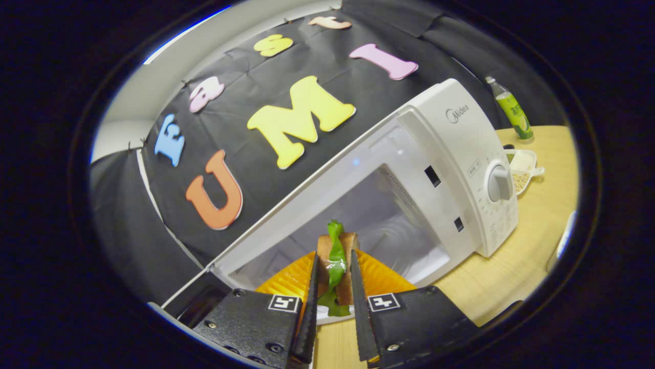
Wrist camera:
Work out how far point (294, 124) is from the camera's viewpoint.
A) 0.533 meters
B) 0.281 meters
A) 0.533 meters
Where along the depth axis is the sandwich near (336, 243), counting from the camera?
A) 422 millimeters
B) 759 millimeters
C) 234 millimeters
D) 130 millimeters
D) 130 millimeters
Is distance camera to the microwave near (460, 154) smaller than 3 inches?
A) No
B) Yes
A) No
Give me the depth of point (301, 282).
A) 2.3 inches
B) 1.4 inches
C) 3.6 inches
C) 3.6 inches
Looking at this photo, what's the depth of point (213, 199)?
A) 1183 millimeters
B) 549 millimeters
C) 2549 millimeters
B) 549 millimeters
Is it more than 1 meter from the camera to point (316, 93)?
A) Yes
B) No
B) No
